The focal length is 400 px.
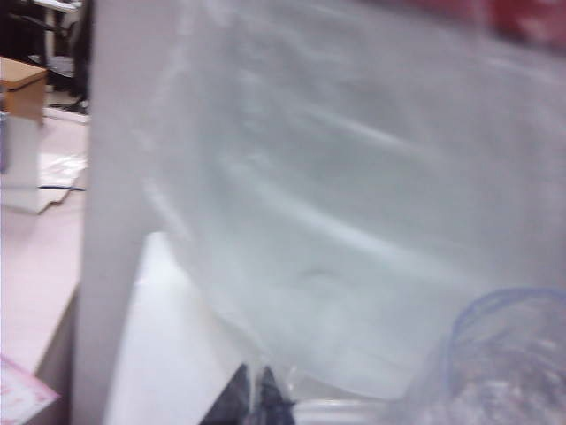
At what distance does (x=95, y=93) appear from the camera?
35.3 cm

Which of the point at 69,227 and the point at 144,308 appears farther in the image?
the point at 69,227

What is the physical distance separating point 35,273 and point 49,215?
171mm

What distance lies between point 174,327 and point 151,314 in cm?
1.9

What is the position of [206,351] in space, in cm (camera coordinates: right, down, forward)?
(-5.3, 8.8, 25.6)

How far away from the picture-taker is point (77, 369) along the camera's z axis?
0.486 m

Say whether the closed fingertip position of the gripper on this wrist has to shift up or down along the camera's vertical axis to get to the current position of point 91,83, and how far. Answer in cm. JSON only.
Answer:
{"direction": "up", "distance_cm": 15.1}

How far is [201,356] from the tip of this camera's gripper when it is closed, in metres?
0.174

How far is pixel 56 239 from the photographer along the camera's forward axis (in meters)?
0.659

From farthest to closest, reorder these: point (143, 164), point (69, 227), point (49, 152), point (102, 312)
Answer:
point (49, 152), point (69, 227), point (102, 312), point (143, 164)

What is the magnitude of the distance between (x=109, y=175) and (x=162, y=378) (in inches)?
8.83

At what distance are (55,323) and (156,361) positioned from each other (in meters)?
0.345

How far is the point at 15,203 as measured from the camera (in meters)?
0.687

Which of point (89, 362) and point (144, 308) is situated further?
point (89, 362)

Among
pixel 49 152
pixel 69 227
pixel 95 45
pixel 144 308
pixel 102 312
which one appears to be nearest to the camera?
pixel 144 308

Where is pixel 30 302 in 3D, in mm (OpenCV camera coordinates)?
(-340, 116, 527)

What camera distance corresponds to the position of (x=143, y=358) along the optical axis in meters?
0.243

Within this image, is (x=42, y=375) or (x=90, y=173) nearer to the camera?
(x=90, y=173)

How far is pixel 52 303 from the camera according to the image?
1.757 ft

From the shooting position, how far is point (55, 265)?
1.980 ft

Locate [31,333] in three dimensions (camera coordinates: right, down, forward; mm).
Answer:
(-312, 144, 484)

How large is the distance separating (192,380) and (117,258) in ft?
0.753

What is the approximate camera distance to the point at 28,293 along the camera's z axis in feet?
1.772

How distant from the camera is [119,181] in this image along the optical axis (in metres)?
0.389

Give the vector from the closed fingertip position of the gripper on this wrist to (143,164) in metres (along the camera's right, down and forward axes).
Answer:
(-0.130, -0.085, 0.288)

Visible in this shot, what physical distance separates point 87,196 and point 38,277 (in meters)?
0.261
